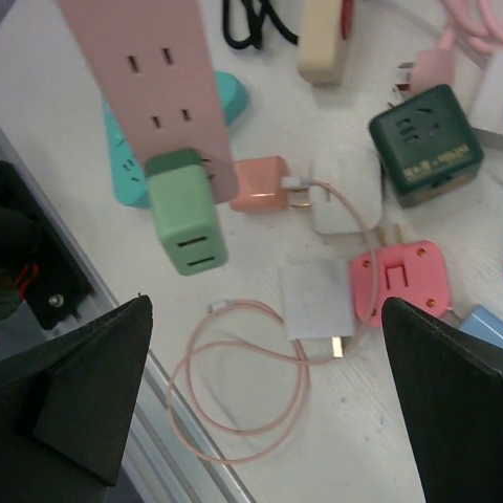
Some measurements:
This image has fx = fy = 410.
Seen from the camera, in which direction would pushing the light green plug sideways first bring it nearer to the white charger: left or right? right
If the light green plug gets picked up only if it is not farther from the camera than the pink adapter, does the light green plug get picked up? yes
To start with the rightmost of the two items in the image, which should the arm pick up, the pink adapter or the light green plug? the pink adapter
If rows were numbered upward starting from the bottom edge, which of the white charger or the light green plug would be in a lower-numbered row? the white charger
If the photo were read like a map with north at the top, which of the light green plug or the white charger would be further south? the white charger
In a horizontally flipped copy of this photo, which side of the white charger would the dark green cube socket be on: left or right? left
